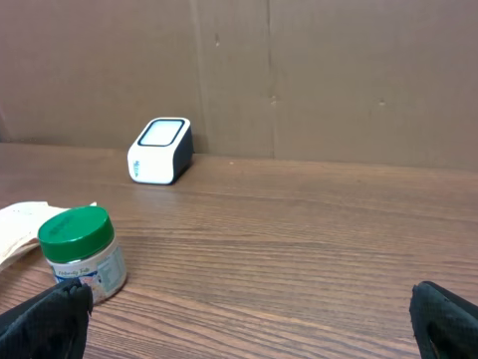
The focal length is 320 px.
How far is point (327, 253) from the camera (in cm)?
38.5
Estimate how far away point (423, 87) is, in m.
0.521
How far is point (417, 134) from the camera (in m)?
0.556
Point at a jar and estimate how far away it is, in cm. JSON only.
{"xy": [79, 243], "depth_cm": 29.9}
